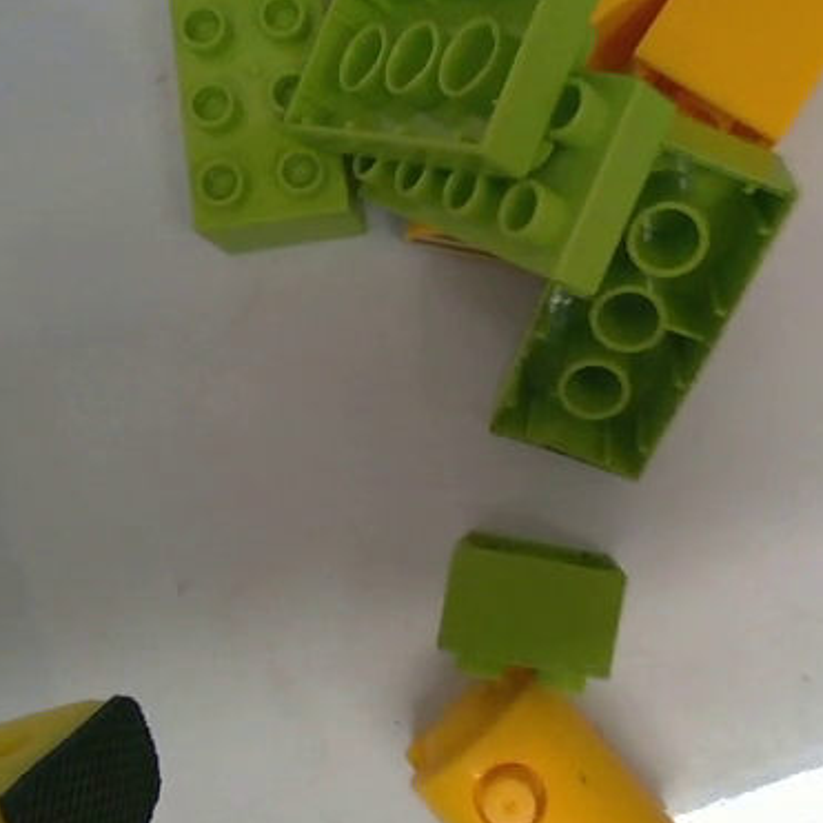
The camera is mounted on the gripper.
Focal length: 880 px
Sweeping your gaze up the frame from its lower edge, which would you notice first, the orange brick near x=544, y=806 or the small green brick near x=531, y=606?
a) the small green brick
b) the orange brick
b
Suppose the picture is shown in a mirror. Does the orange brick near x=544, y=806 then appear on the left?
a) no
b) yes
b
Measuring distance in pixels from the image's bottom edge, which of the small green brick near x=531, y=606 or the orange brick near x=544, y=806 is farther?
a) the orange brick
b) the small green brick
b
